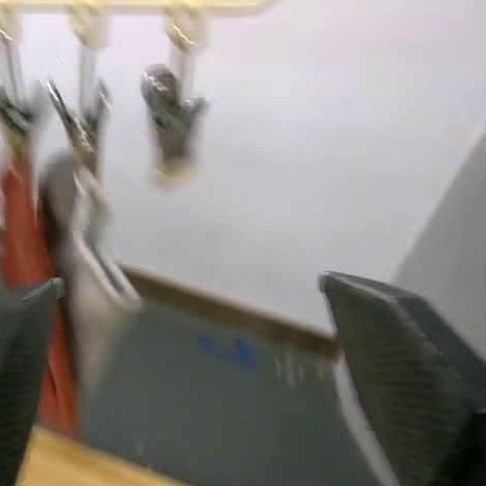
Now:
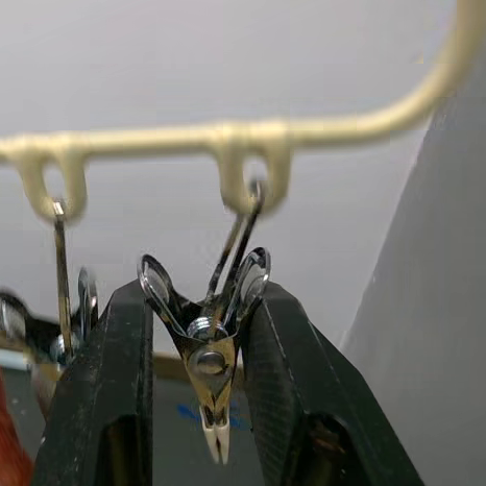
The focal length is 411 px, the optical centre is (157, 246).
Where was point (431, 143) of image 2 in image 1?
out of view
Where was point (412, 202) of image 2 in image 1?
[468, 173]
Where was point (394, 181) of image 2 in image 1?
[454, 149]
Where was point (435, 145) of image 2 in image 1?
out of view
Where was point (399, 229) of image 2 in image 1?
[448, 200]
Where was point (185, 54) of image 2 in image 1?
out of view
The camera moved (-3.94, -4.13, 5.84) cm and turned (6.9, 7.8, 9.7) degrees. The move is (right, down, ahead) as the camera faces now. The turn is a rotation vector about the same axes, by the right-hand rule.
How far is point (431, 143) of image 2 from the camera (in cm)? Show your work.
Same point in image 1: out of view, so can't triangulate
Depth: about 67.2 cm
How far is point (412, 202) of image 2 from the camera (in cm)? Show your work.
Same point in image 1: (468, 173)
Lens distortion: too large to triangulate
Depth: about 72.7 cm
